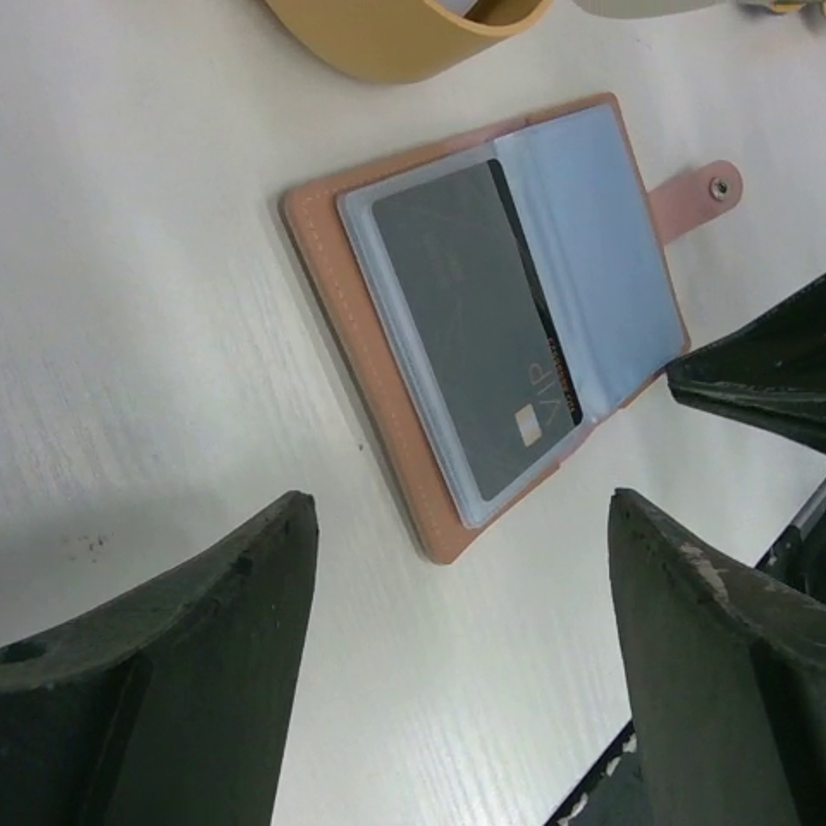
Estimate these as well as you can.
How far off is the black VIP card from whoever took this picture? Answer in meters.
0.204m.
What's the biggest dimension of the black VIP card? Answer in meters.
0.085m.
